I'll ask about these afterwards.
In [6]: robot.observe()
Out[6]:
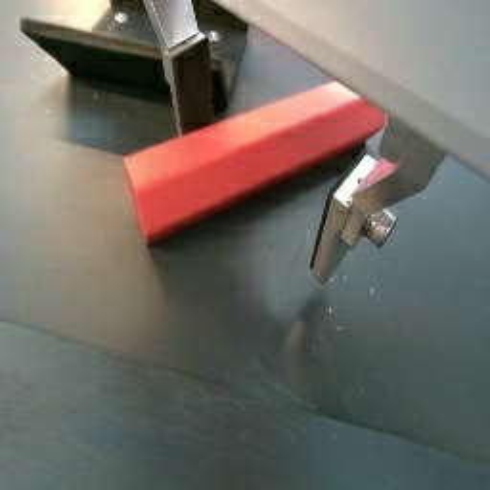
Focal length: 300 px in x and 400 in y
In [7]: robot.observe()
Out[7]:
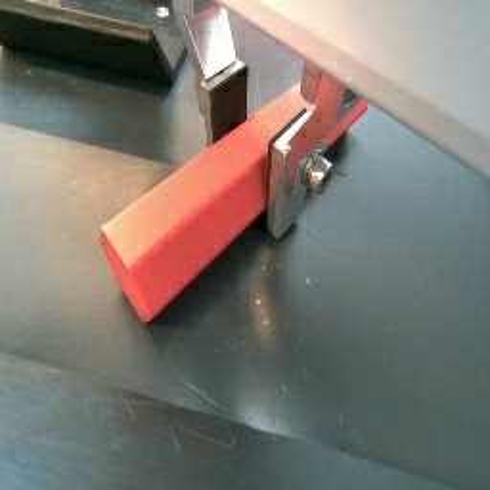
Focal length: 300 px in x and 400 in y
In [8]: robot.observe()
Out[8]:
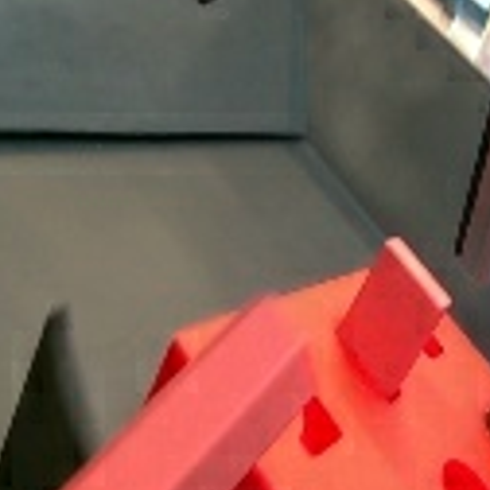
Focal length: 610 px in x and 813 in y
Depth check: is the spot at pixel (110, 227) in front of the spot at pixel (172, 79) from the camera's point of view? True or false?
True
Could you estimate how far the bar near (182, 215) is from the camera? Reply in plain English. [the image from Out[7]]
Depth: 11.6 cm.
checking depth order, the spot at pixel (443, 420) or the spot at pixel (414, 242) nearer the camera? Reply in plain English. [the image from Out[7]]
I'd say the spot at pixel (443, 420).
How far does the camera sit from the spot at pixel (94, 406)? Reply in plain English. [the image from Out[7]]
I'd say 8.5 cm.
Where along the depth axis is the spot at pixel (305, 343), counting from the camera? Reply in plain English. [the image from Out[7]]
Depth: 12.0 cm.
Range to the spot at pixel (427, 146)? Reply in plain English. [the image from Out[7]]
Its depth is about 18.5 cm.
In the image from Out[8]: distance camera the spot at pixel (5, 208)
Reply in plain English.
35.0 cm.
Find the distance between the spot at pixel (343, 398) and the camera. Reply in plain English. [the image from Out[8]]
Depth: 30.5 cm.
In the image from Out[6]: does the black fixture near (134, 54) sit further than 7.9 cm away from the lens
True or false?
True
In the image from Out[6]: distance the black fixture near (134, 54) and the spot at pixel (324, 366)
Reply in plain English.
~15.7 cm
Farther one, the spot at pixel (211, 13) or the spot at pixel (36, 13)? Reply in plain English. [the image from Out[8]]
The spot at pixel (211, 13) is the farther one.
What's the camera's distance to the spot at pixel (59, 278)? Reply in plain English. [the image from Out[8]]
Depth: 33.7 cm.
